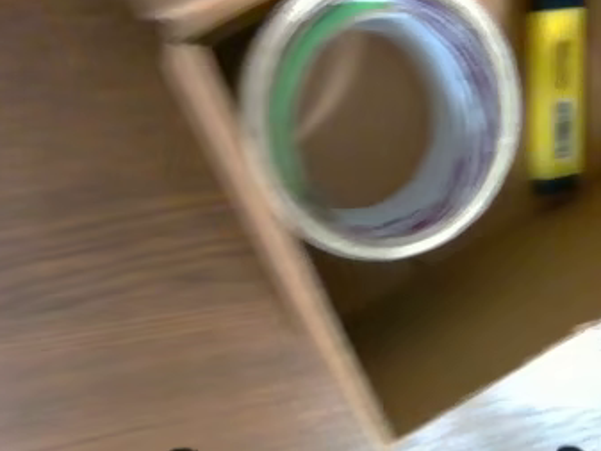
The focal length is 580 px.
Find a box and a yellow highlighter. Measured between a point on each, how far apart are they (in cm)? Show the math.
Box: pixel (425, 325), depth ≈ 24.5 cm
Yellow highlighter: pixel (555, 24), depth ≈ 26.0 cm
Gap in the image plane ≈ 14.7 cm
Depth gap = 26.0 - 24.5 = 1.5 cm
Straight-line distance = √(gap in the image plane² + depth gap²) = √(14.7² + 1.5²) = 14.8 cm
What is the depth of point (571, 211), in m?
0.285
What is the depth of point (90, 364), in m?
0.243
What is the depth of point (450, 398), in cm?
19.2
